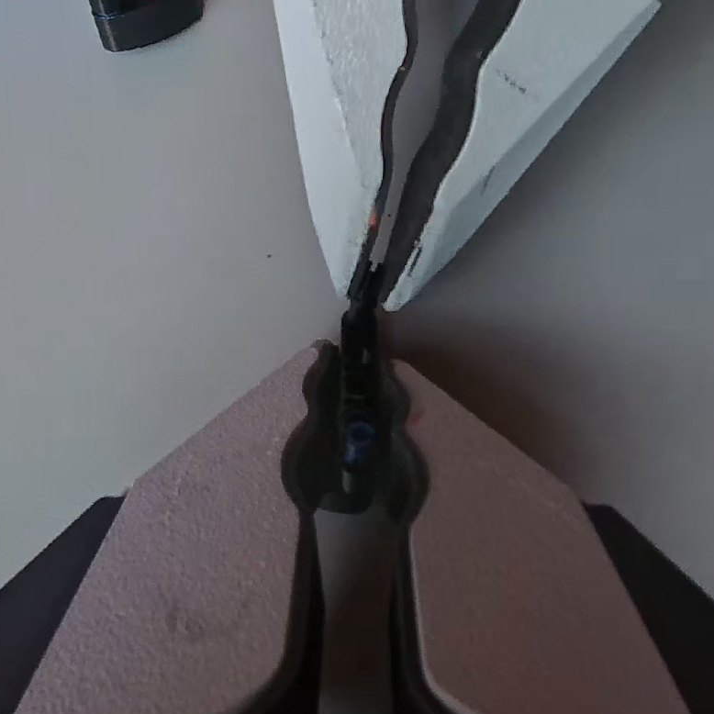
Is distance camera to point column 434, row 295 smaller than 20 cm? -> yes
Depth check: is point column 684, row 212 in front of point column 215, row 664 from the camera's point of view? -> no
Give the depth of point column 94, row 355 relative to the camera. [cm] -> 16
Point column 632, row 559 or point column 233, row 117: which one is nearer the camera? -> point column 632, row 559
depth of point column 272, row 15
[cm] -> 19
